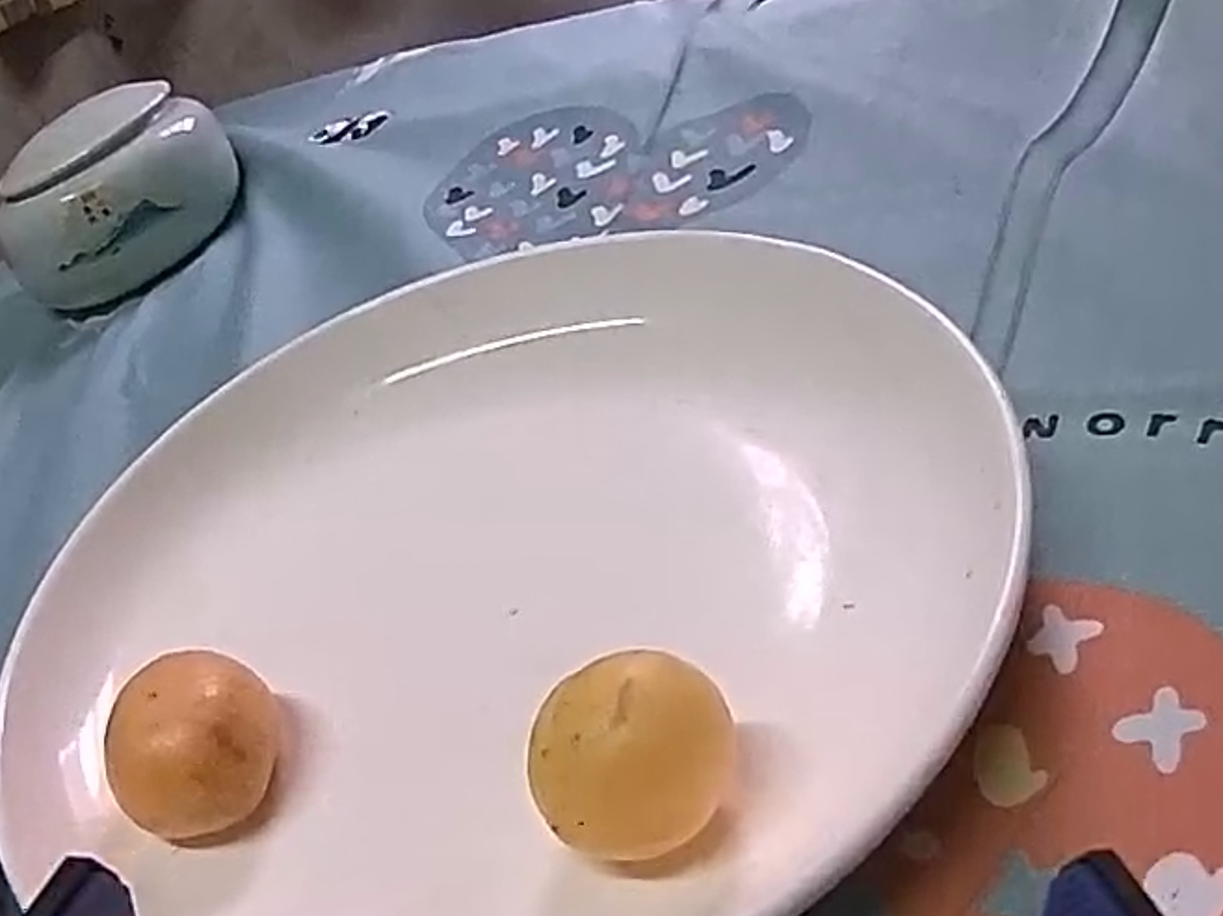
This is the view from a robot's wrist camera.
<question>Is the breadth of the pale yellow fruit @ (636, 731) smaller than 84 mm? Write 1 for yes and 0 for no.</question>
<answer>1</answer>
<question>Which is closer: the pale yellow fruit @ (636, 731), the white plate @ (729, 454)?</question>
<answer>The pale yellow fruit.</answer>
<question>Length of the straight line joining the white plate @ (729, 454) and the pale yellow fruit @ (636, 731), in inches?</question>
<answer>4.6 in.</answer>
